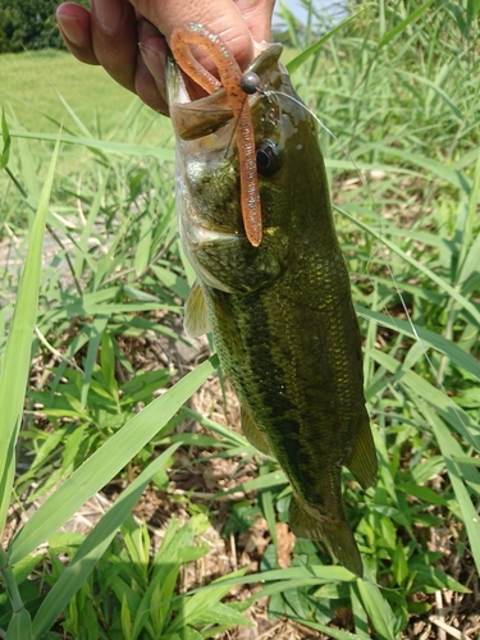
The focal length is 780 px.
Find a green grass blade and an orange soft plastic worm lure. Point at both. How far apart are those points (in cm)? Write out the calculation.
Green grass blade: at (108, 462), depth ≈ 35.7 cm
Orange soft plastic worm lure: at (237, 108), depth ≈ 37.3 cm
Difference in the image plane ≈ 17.6 cm
Depth difference = 37.3 - 35.7 = 1.6 cm
Straight-line distance = √(difference in the image plane² + depth difference²) = √(17.6² + 1.6²) = 17.7 cm
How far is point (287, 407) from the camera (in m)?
0.441
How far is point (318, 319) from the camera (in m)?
0.417
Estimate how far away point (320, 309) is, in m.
0.414
